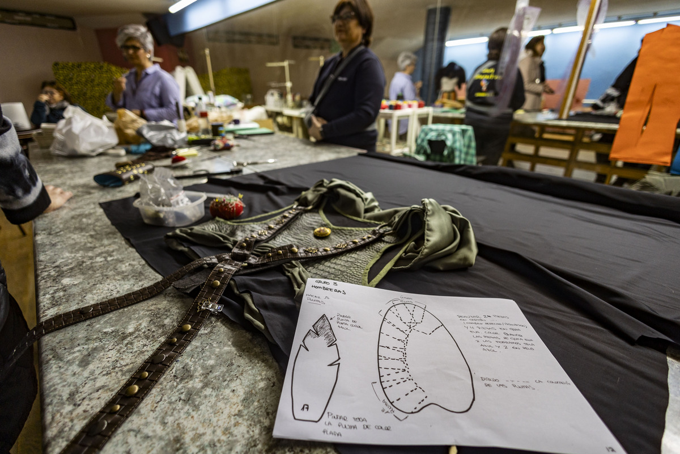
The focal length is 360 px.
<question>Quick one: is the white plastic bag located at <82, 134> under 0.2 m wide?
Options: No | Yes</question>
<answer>No</answer>
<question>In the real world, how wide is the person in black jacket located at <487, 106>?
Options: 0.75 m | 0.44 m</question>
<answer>0.44 m</answer>
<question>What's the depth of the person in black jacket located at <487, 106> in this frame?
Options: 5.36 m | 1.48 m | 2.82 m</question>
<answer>2.82 m</answer>
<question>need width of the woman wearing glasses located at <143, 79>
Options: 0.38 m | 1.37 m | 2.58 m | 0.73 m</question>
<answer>0.38 m</answer>
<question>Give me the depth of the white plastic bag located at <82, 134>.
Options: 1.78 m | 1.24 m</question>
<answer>1.78 m</answer>
